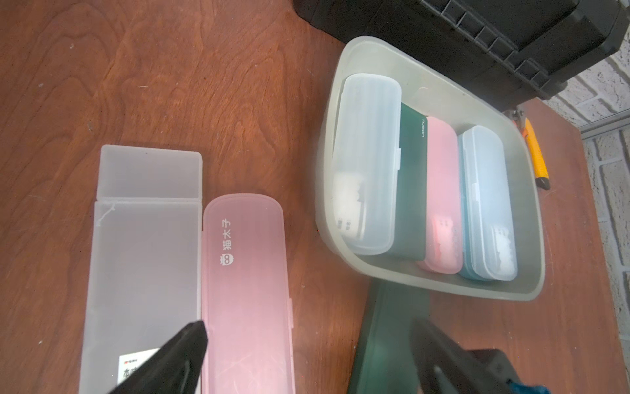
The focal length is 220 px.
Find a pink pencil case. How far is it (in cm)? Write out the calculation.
Location: (246, 301)
Opposite edges: (201, 293), (288, 293)
Size in the image = 288 − 201 = 87 px
True size ≈ 7.6 cm
Depth = focal length × true size / size in the image = 220 × 7.6 / 87 = 19.2 cm
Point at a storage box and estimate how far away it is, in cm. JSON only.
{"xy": [431, 93], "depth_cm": 31.8}
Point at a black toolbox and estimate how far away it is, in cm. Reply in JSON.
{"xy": [510, 48], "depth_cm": 28.2}
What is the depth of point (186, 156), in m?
0.194
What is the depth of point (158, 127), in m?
0.211
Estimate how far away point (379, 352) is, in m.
0.242
